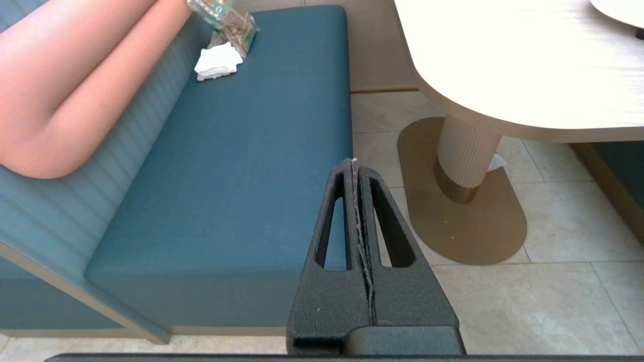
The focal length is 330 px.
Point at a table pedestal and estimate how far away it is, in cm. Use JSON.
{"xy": [465, 155], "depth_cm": 105.4}
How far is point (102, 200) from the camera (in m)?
0.675
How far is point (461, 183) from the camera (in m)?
1.143
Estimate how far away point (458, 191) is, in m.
1.176
